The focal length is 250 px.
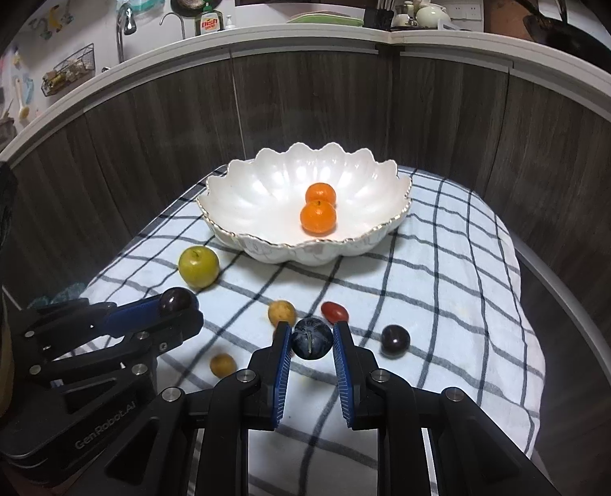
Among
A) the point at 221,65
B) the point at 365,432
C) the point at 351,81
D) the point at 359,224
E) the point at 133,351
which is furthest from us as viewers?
the point at 351,81

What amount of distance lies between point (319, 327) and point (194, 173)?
24.08 inches

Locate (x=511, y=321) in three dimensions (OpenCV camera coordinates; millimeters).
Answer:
(219, 75, 190)

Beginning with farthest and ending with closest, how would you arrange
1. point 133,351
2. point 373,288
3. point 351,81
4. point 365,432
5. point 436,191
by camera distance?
point 351,81 > point 436,191 > point 373,288 > point 365,432 > point 133,351

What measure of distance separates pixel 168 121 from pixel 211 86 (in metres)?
0.131

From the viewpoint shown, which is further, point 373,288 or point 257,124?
point 257,124

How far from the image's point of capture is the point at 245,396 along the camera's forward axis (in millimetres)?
67

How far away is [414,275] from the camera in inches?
10.34

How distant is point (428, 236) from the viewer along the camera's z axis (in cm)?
31.2

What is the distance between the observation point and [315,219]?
1.001 ft

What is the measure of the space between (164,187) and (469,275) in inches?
27.14

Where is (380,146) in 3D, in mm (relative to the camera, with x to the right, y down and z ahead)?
(235, -325, 726)

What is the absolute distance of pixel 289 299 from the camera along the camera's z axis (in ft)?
0.833

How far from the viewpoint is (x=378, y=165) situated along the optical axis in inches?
14.49

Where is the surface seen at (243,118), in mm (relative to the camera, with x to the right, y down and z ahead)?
(-154, -325, 551)

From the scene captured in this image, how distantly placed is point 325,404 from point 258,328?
0.317 ft

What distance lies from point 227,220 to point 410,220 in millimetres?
260

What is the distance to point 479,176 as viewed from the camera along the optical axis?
429 mm

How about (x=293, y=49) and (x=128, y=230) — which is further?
(x=128, y=230)

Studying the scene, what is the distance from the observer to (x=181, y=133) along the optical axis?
20.27 inches

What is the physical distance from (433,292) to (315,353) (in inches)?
7.32

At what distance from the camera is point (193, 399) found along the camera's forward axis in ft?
0.215

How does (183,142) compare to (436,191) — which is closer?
(436,191)
